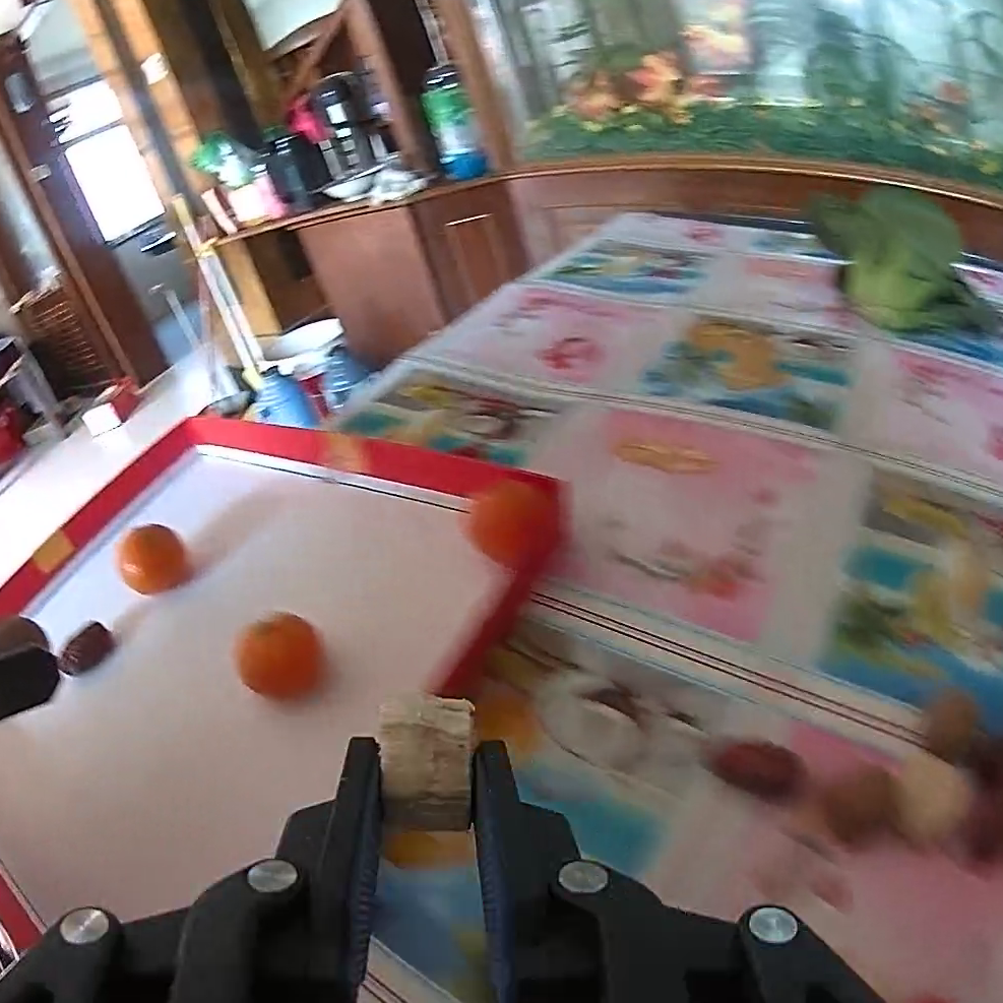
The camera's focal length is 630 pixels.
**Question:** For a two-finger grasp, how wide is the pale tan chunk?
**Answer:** 1.7cm.

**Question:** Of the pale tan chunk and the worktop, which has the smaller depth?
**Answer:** The pale tan chunk.

